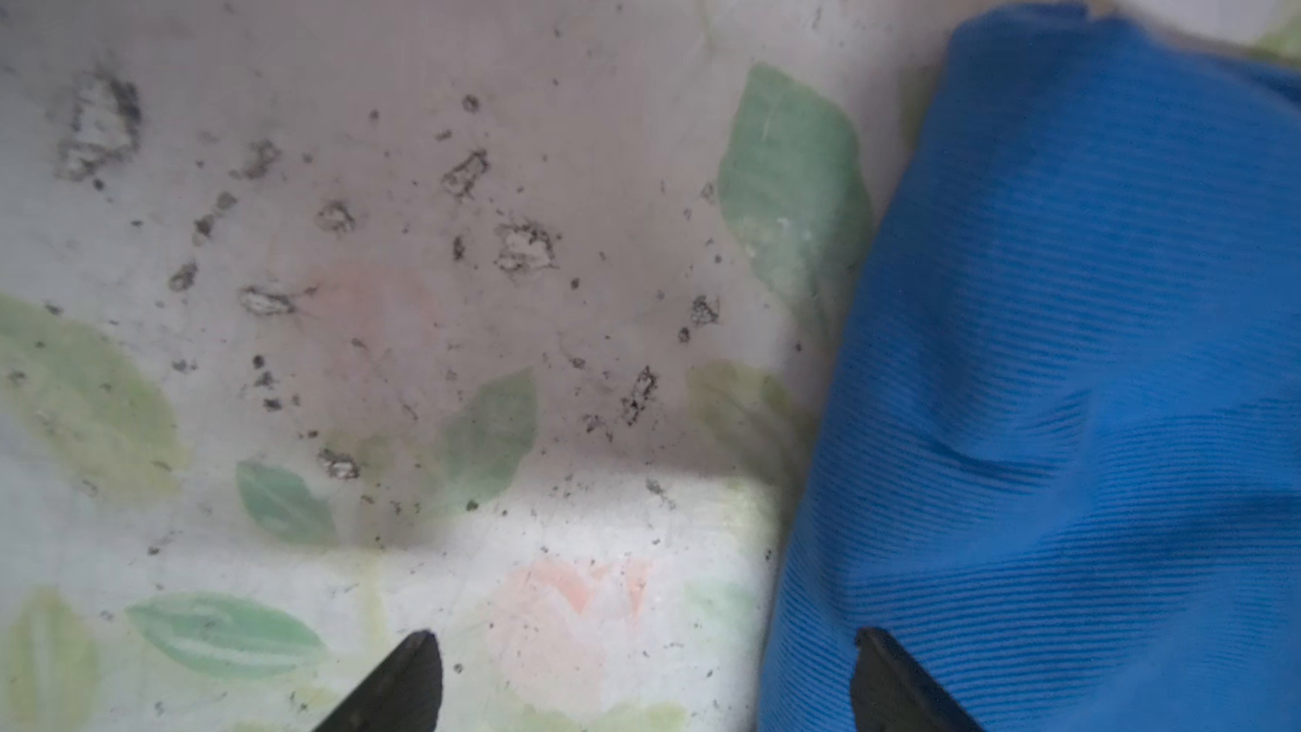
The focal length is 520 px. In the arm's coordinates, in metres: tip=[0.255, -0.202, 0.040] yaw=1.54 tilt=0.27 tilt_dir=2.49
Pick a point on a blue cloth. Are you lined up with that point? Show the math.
Blue cloth: at (1112, 494)
Where the gripper would land: (625, 565)
Gap right in the picture ~ 0.109 m
Gap up in the picture ~ 0.017 m
Picture right, in the arm's axes = (cos(yaw), sin(yaw)) = (cos(1.54), sin(1.54)) = (0.031, 1.000)
Picture up, in the arm's axes = (-sin(yaw), cos(yaw)) = (-1.000, 0.031)
Move = gap right * picture right + gap up * picture up = 0.109 * (0.031, 1.000) + 0.017 * (-1.000, 0.031) = (-0.014, 0.110) m
Goal = tip + move = (0.255, -0.202) + (-0.014, 0.110) = (0.241, -0.092) m
Length of the move = sqrt((-0.014)**2 + 0.110**2) = 0.111 m
Lined up (within 0.02 m)? 0.111 >= 0.02, so no
